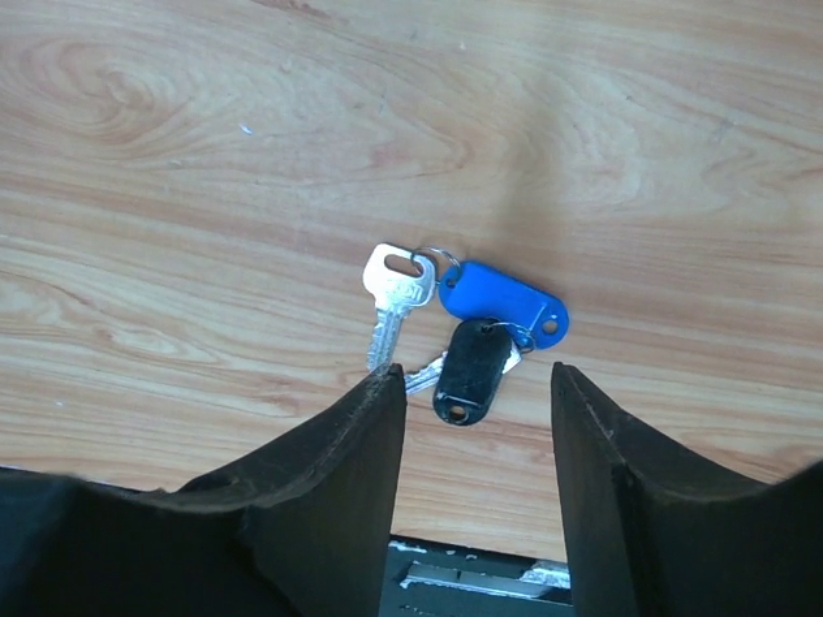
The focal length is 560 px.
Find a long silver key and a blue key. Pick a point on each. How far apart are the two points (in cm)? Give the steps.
Long silver key: at (401, 292), depth ≈ 19.9 cm
Blue key: at (486, 296), depth ≈ 19.7 cm
Difference in the image plane ≈ 3.0 cm
Depth difference = 19.9 − 19.7 = 0.2 cm
Distance = √(difference in the image plane² + depth difference²) = √(3.0² + 0.2²) = 3.0 cm
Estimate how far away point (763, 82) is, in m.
0.172
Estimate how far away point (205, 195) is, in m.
0.191
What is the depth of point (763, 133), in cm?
17.7
